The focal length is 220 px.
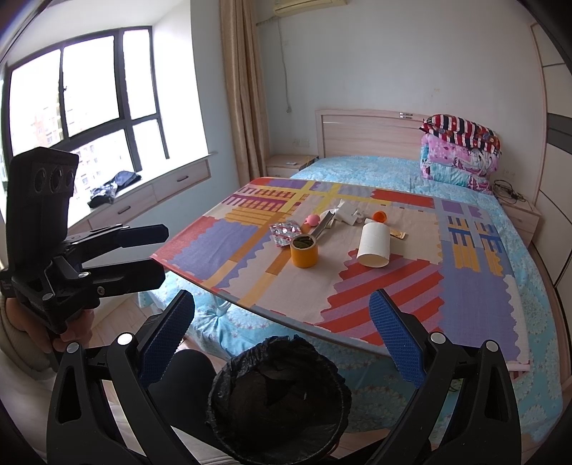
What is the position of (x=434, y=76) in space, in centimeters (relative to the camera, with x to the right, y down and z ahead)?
(128.3, -135.4, 117.8)

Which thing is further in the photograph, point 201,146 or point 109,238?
point 201,146

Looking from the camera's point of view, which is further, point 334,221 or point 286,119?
point 286,119

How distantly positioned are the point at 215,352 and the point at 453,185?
172.5 centimetres

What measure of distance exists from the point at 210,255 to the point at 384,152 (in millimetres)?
1939

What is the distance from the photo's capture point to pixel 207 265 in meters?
0.415

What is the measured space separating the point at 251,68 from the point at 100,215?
179.8 cm

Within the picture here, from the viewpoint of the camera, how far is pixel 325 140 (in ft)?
6.803

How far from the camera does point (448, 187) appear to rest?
1183mm

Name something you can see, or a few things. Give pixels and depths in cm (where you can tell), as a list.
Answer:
- orange tape roll [304,251]: 36.0 cm
- white cardboard tube [374,244]: 36.0 cm
- black bag [278,397]: 39.8 cm
- window bench [143,192]
- orange cap [379,215]: 44.7 cm
- red foil blister pack [285,231]: 46.3 cm

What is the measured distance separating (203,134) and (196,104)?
291 millimetres

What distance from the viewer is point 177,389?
1.089ft

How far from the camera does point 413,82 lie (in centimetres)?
132.7

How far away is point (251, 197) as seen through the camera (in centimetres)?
65.3

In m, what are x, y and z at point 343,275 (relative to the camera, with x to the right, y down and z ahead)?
(0.095, 0.068, 0.351)

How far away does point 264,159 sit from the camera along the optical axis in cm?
210.1

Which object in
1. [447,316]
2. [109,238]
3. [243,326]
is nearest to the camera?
[109,238]

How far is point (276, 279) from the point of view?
0.366 meters
